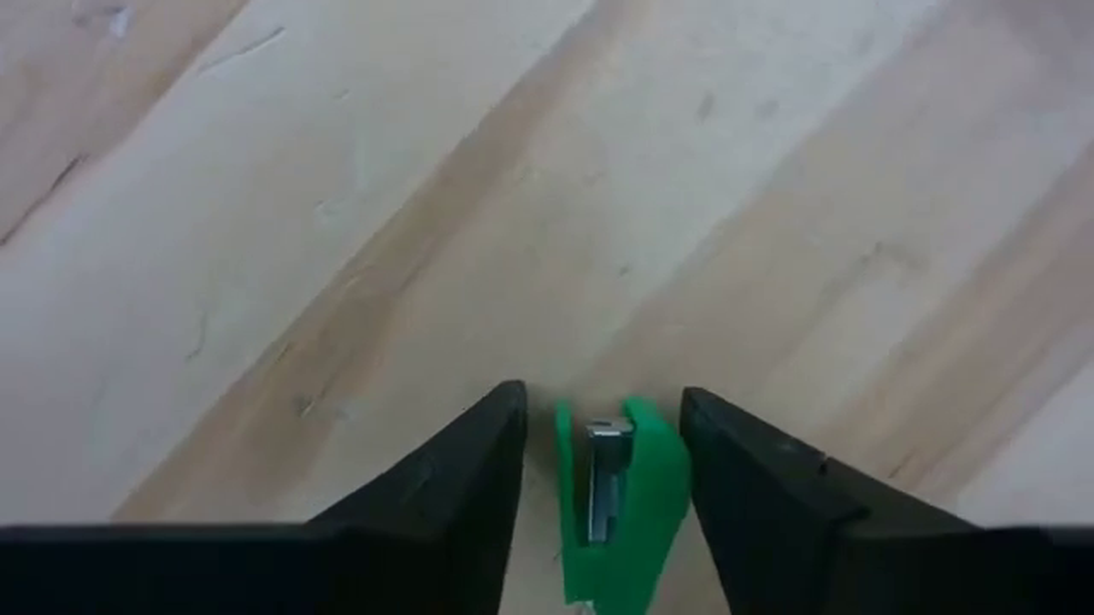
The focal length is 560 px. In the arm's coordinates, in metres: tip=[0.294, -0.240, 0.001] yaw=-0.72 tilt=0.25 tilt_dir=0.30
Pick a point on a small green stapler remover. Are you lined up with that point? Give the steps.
Small green stapler remover: at (611, 503)
Going straight down, the gripper lands at: (602, 409)
Offset right in the image ~ -0.002 m
Offset up in the image ~ -0.011 m
Image right, in the arm's axes = (cos(yaw), sin(yaw)) = (cos(-0.72), sin(-0.72)) = (0.752, -0.659)
Image up, in the arm's axes = (-sin(yaw), cos(yaw)) = (0.659, 0.752)
Move = offset right * image right + offset up * image up = -0.002 * (0.752, -0.659) + (-0.011) * (0.659, 0.752) = (-0.009, -0.007) m
Goal = tip + move = (0.294, -0.240) + (-0.009, -0.007) = (0.285, -0.247) m
Distance to move = sqrt((-0.009)**2 + (-0.007)**2) = 0.011 m
Lined up (within 0.02 m)? 0.011 < 0.02, so yes
